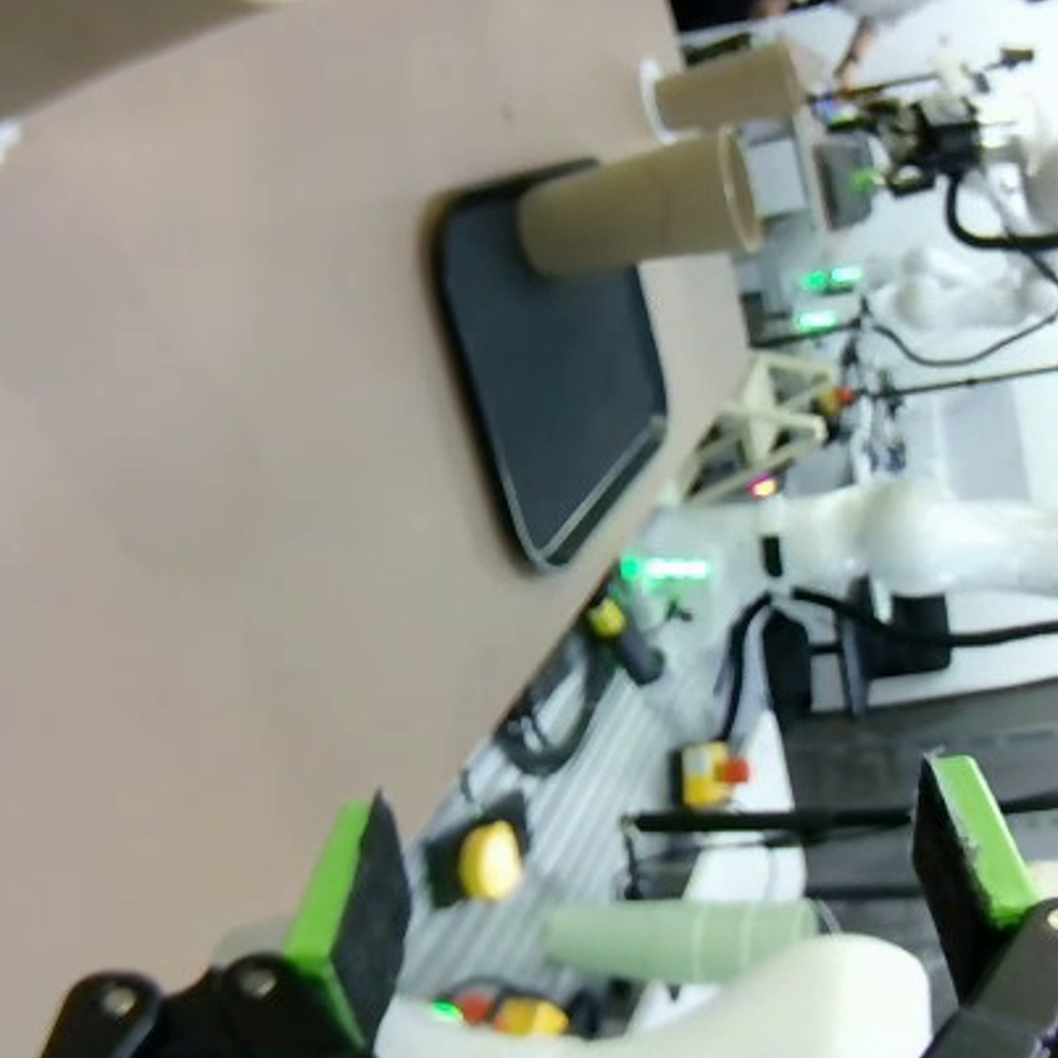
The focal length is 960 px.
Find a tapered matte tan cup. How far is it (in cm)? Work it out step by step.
Position in the image: (669, 201)
Edges: (624, 162), (648, 259)
Span in pixels = √((648 - 624)² + (259 - 162)²) = 100 px
Physical span ≈ 6.8 cm
Distance from the camera = focal length × physical span / span in pixels = 960 × 6.8 / 100 = 65.3 cm
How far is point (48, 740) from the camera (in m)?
0.292
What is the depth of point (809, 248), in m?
2.891
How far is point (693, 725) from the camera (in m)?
1.315
